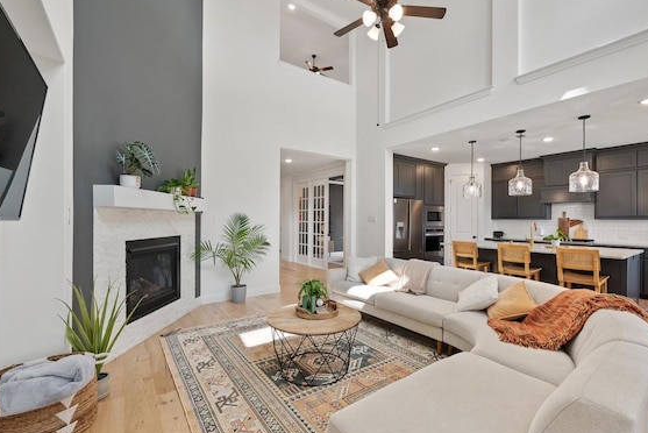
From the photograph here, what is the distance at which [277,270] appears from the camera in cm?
535

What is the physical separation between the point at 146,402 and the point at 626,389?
8.90 ft

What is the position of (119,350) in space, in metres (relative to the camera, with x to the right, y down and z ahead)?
(-1.90, 1.26, 2.93)

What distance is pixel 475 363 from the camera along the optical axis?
1.79 meters

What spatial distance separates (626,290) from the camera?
353 cm

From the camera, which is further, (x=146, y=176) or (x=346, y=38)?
(x=346, y=38)

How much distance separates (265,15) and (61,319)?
5091 mm

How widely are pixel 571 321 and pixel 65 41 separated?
4.21 meters

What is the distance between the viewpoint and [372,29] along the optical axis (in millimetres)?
3002

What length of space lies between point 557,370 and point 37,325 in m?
3.44

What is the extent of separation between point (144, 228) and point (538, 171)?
22.8 feet

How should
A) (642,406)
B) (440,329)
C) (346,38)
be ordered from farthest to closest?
(346,38) → (440,329) → (642,406)

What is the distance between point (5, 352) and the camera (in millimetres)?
2033

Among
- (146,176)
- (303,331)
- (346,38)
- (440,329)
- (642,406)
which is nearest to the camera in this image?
(642,406)

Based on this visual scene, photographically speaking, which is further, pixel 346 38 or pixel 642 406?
pixel 346 38

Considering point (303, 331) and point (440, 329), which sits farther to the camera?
point (440, 329)

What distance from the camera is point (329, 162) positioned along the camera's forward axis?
683cm

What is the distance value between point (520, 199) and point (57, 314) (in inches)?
293

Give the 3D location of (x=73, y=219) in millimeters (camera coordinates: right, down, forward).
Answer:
(-2040, 27, 2615)

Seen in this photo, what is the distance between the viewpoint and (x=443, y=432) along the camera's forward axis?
47.2 inches

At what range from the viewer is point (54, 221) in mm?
2360

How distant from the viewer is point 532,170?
20.2 feet

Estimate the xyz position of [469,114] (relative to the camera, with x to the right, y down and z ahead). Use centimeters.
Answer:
(196, -136, 402)
